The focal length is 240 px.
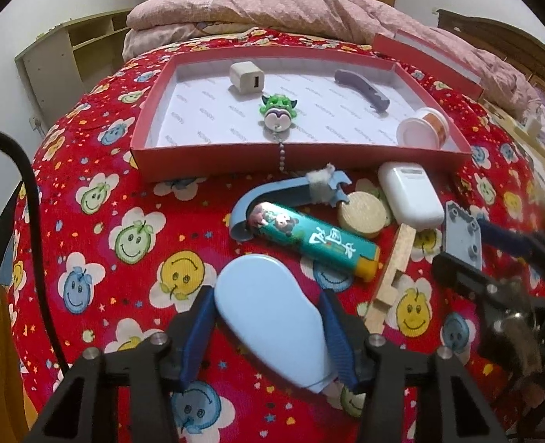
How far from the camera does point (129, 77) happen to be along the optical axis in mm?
277

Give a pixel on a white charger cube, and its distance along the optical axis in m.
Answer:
[245, 79], 0.197 m

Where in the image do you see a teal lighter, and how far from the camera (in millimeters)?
[315, 241], 129 millimeters

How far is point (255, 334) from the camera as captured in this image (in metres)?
0.101

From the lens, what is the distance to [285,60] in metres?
0.237

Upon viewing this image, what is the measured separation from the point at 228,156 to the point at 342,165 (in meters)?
0.077

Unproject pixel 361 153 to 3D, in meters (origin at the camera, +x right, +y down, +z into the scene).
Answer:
(0.059, -0.045, 0.147)

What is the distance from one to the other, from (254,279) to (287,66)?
9.80 inches

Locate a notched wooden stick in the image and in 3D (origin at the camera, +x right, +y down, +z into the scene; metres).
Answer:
[389, 281], at (0.064, 0.032, 0.118)

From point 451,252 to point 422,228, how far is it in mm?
33

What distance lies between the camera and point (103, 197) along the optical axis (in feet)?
0.482

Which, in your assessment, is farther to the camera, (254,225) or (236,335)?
(254,225)

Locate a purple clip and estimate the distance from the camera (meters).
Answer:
(361, 88), 0.229 meters

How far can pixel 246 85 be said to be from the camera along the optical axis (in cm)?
20.4

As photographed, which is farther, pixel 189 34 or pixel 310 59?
pixel 189 34

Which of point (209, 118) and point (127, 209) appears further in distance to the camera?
point (209, 118)

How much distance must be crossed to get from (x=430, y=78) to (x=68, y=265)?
0.544m

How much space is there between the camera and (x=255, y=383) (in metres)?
0.099

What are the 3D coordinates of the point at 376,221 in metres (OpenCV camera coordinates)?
(0.064, 0.000, 0.137)

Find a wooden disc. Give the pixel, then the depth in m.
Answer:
[363, 214], 0.139 m

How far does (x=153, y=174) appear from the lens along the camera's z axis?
147 millimetres

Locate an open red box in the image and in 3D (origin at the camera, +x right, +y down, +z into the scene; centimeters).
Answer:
[299,156], at (1.7, -4.0, 14.6)

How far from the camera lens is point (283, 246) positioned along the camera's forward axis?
0.136 meters
